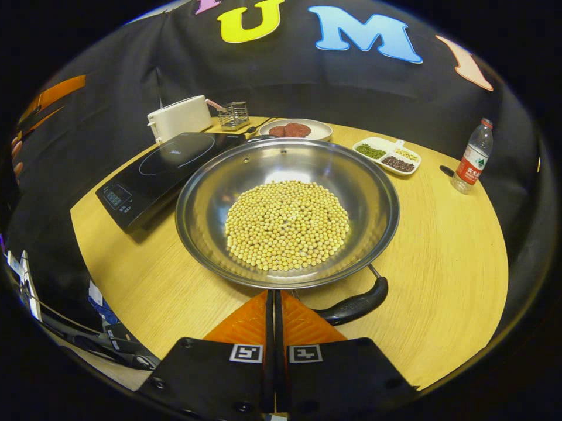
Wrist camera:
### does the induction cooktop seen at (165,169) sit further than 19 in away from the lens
No

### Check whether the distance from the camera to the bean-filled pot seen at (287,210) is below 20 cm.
No

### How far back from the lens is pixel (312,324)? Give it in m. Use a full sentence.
The depth of pixel (312,324) is 0.091 m.

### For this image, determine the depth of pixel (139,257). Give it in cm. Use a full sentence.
The distance between the lens and pixel (139,257) is 22.9 cm.

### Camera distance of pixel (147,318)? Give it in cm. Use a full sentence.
Pixel (147,318) has a depth from the camera of 15.8 cm.

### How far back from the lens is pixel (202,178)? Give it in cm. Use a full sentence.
Pixel (202,178) appears at a camera distance of 25.0 cm.

